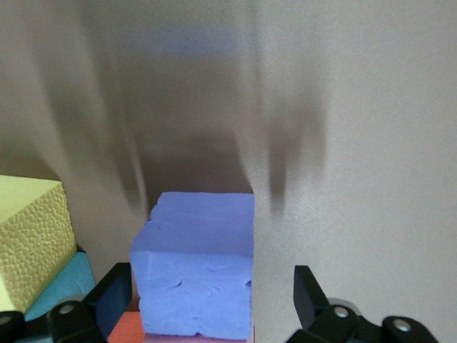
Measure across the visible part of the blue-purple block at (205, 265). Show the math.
Real span ≈ 5.7 cm
Endpoints: (130, 263), (252, 267)
Apparent span = √((252 − 130)² + (267 − 263)²) = 122 px
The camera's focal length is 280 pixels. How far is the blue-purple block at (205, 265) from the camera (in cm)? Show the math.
Depth = focal length × real span ÷ apparent span = 280 × 5.7 ÷ 122 = 13.1 cm
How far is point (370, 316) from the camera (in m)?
0.214
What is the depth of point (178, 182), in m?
0.176
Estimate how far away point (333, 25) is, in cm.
13.5
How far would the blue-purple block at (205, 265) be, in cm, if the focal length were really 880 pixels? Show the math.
Depth = focal length × real span ÷ apparent span = 880 × 5.7 ÷ 122 = 41.1 cm
